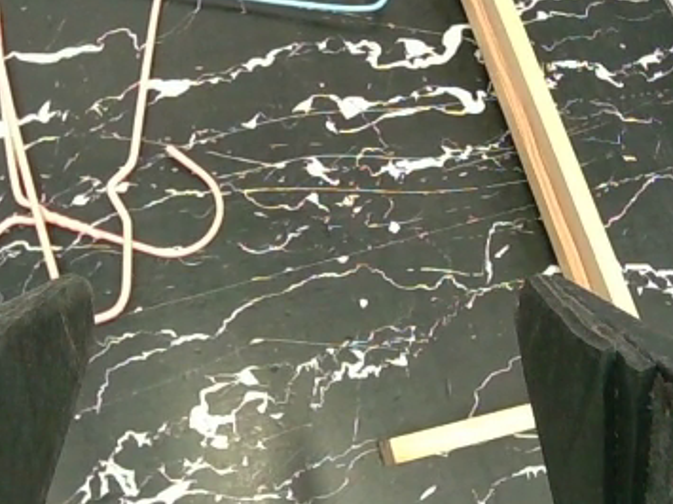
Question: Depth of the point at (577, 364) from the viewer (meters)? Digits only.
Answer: 0.118

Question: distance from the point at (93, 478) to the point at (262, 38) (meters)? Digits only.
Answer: 0.265

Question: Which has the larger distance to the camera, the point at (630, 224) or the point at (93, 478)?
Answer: point at (630, 224)

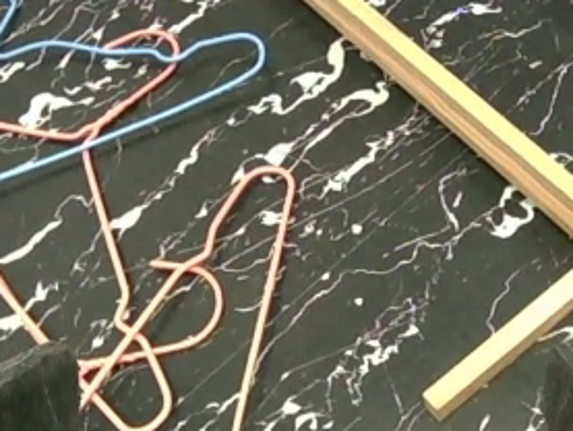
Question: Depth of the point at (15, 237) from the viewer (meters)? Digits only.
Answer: 0.561

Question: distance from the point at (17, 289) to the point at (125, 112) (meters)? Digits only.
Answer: 0.144

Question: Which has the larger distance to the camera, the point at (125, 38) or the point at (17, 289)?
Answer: point at (125, 38)

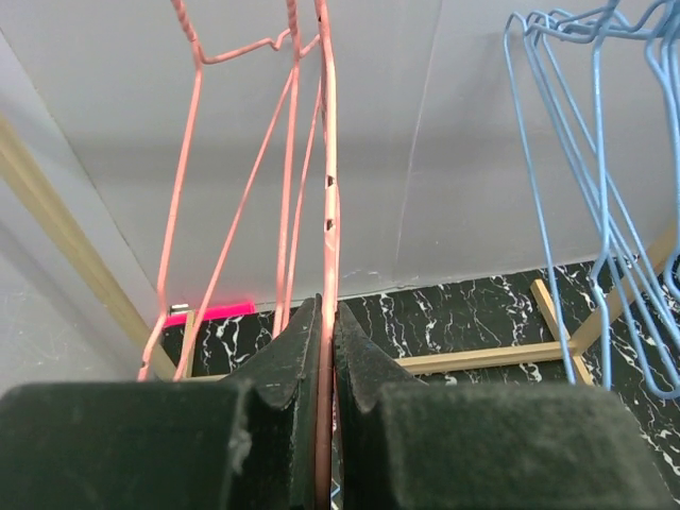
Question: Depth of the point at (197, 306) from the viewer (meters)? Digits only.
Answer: 0.722

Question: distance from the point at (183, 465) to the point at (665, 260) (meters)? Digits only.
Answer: 0.563

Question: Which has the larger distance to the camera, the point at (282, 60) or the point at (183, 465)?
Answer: point at (282, 60)

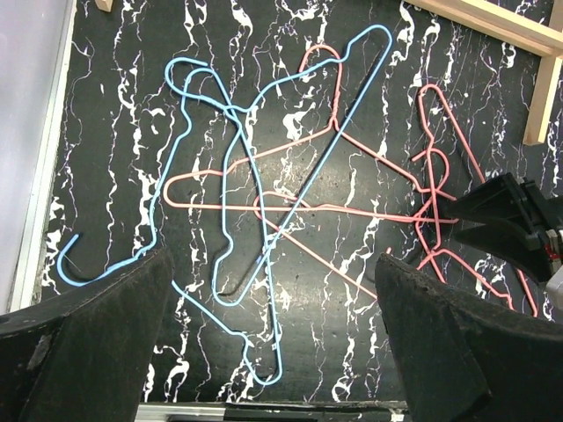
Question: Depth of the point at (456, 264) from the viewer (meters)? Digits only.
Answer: 0.496

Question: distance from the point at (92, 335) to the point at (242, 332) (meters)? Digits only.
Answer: 0.363

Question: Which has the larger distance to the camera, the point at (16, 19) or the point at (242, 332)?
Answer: point at (242, 332)

